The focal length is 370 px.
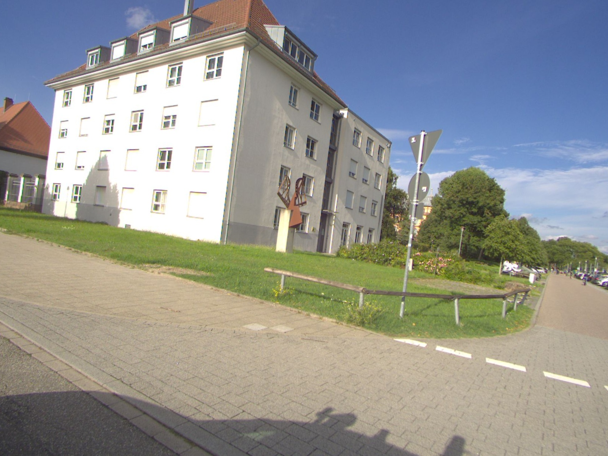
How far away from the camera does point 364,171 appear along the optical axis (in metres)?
36.3

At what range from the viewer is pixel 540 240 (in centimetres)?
7679

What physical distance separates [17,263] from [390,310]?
28.4 feet

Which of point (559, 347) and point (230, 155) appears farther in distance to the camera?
point (230, 155)

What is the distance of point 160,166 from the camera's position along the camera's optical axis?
2536 cm

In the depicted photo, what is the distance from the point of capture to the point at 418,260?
80.0ft

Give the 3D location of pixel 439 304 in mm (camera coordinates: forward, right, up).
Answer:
(10121, 3636, -1997)

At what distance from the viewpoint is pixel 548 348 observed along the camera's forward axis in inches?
273

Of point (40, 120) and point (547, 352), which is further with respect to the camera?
point (40, 120)

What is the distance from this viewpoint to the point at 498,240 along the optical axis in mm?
36231

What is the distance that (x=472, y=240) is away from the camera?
68.1 metres

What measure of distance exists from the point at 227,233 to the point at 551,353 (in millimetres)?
17262

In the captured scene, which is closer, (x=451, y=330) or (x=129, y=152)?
(x=451, y=330)

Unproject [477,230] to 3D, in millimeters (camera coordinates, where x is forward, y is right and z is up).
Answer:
(67422, 30723, -384)

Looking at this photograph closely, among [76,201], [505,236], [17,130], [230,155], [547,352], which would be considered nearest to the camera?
[547,352]

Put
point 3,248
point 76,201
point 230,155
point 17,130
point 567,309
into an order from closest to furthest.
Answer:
point 3,248 < point 567,309 < point 230,155 < point 76,201 < point 17,130

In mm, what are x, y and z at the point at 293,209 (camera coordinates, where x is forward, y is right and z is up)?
(21192, -578, 983)

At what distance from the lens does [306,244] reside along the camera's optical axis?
28663mm

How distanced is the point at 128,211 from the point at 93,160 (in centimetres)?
676

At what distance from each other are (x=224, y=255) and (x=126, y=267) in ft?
19.0

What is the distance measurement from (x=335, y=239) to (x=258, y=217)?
34.3ft

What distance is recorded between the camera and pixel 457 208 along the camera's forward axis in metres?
69.5

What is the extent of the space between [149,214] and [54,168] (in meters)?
15.2
